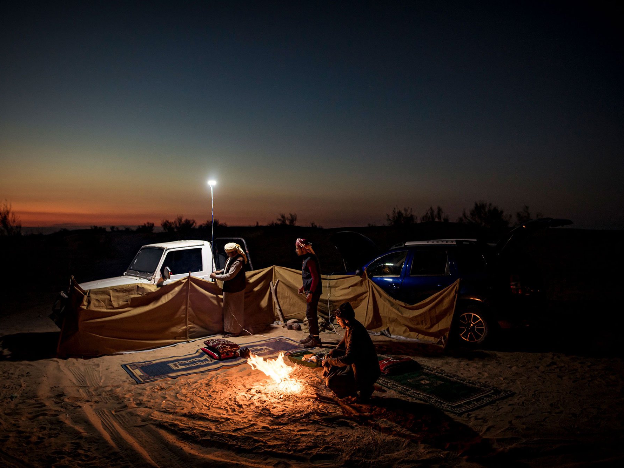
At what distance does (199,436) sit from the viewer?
407 centimetres

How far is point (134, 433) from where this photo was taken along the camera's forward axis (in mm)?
4168

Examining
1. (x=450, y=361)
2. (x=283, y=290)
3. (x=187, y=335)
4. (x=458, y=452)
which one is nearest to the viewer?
(x=458, y=452)

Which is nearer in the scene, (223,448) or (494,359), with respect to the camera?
(223,448)

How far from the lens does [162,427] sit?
14.1 feet

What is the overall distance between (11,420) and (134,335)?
3064mm

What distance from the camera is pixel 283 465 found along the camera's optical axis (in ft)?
11.6

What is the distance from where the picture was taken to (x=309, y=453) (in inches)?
147

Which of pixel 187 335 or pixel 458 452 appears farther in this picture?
pixel 187 335

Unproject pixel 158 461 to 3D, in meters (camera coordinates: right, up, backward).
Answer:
(-1.45, -2.15, -3.63)

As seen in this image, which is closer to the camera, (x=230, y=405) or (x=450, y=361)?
(x=230, y=405)

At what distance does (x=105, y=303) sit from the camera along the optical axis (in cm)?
727

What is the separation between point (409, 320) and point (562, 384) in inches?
117

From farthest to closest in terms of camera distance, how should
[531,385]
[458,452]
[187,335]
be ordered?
[187,335] → [531,385] → [458,452]

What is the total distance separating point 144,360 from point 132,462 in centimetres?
351

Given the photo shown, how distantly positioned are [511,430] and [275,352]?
429 cm

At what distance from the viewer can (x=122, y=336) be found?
7368 millimetres

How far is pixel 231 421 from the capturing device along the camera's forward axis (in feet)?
14.5

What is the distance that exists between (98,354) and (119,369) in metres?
1.01

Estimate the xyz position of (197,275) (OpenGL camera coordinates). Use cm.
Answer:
(-267, -98, -900)

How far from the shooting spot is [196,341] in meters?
8.15

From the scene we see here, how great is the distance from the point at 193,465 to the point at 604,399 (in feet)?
16.5

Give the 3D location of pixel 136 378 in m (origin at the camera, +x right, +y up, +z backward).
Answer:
(-2.70, -2.22, -5.90)
